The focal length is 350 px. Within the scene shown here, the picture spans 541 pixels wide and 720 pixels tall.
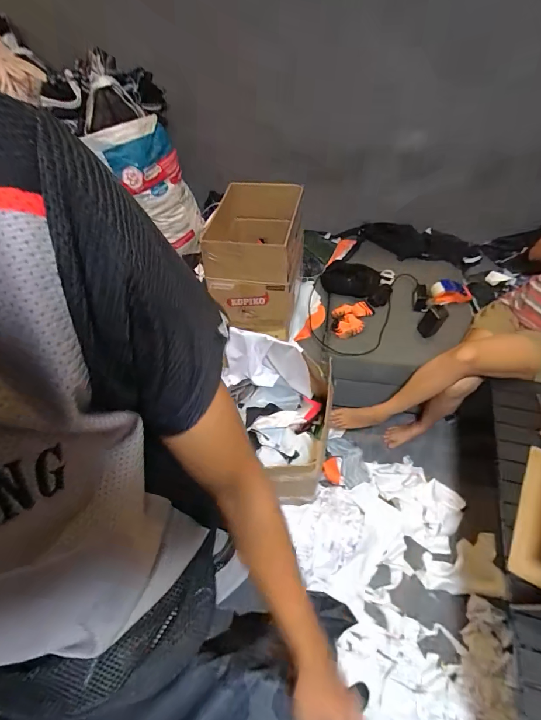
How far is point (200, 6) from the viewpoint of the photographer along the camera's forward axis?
665 mm

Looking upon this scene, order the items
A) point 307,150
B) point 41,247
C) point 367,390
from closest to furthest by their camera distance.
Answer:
point 41,247, point 307,150, point 367,390

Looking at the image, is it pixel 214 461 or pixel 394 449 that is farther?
pixel 394 449

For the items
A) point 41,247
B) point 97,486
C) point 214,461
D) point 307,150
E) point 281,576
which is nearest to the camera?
point 41,247

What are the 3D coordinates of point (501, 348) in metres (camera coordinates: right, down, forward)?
(0.700, -0.036, 1.057)

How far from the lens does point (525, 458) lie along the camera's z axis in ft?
3.113

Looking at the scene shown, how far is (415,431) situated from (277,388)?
1.959 feet

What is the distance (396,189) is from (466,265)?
1.527 feet

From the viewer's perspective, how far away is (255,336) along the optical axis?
3.911 ft

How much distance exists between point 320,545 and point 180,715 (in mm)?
760

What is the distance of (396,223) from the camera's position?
5.079 ft

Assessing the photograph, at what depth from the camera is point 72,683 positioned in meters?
0.297

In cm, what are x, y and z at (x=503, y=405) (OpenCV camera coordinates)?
(71.1, 14.0, 106.6)

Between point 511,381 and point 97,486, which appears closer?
point 97,486

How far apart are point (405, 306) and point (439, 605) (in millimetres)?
1033

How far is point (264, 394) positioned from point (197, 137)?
37.44 inches

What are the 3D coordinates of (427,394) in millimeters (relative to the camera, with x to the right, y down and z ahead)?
(522, 115, 1156)

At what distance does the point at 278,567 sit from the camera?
1.258 feet

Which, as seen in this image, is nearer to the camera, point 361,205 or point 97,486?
point 97,486

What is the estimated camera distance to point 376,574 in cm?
118.5

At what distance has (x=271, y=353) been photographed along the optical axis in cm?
125.7

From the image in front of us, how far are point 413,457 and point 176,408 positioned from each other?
4.729ft

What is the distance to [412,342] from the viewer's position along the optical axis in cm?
132.9
